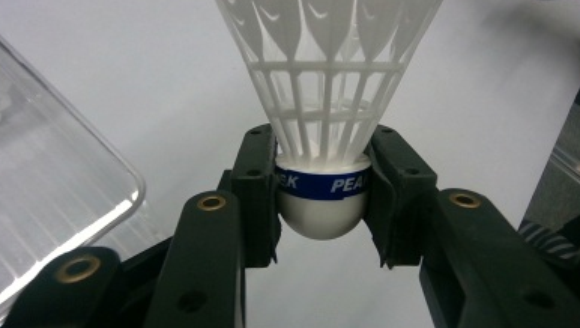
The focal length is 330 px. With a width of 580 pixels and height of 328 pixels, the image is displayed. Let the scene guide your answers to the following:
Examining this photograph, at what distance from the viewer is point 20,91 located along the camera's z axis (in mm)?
206

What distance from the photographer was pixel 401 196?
0.08m

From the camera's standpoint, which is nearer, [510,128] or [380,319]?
[380,319]

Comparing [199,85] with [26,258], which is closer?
[26,258]

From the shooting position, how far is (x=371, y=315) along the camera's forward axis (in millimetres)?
184

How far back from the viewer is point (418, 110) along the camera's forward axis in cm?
26.5

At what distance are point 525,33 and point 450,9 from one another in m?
0.09

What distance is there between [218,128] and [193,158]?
0.092 feet

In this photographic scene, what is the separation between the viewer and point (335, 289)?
187 millimetres

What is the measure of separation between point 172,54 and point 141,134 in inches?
2.82

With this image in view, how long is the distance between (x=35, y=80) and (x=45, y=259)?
0.391 feet

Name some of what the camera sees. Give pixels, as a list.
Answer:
- shuttlecock (326, 60)

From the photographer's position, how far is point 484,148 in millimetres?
260

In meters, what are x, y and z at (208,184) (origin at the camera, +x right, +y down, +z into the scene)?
(-0.050, 0.012, 0.202)

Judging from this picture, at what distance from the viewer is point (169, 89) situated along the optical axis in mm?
228

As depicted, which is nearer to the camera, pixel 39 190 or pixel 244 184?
pixel 244 184

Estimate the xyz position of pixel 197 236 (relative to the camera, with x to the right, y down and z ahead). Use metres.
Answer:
(-0.018, 0.015, 0.065)

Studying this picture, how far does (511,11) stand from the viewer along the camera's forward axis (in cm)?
36.9
